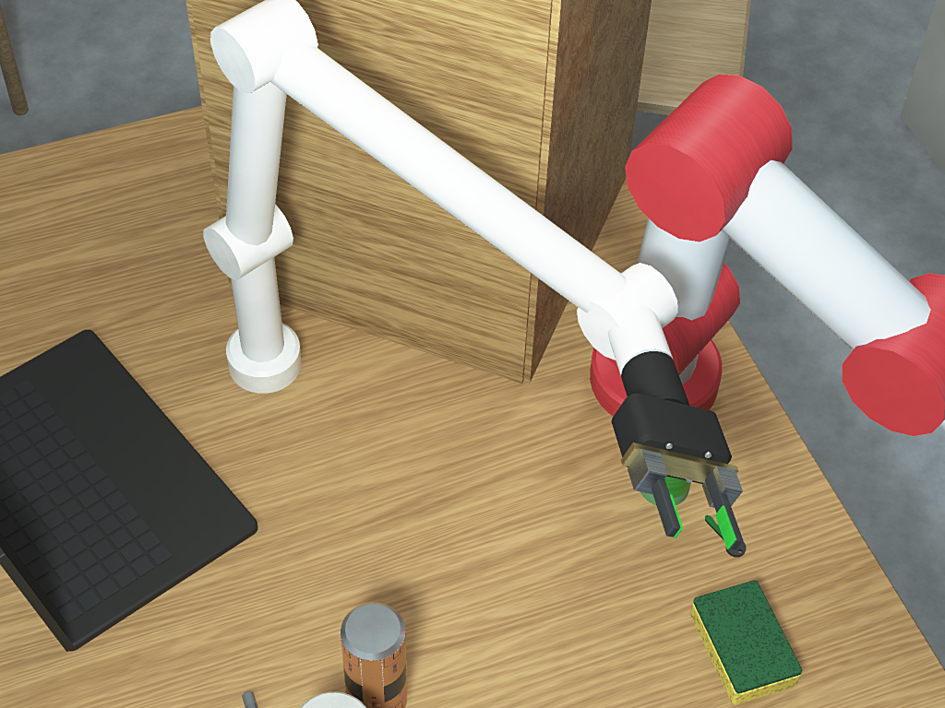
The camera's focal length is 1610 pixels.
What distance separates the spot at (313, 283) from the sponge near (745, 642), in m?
0.56 m
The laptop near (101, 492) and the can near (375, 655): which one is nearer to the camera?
the can
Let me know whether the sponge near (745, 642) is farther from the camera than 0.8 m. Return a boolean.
true
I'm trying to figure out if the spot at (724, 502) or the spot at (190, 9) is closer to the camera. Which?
the spot at (724, 502)
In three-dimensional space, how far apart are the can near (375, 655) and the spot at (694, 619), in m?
0.33 m
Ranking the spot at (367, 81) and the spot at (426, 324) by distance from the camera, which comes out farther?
the spot at (426, 324)
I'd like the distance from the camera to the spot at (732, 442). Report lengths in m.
1.60 m
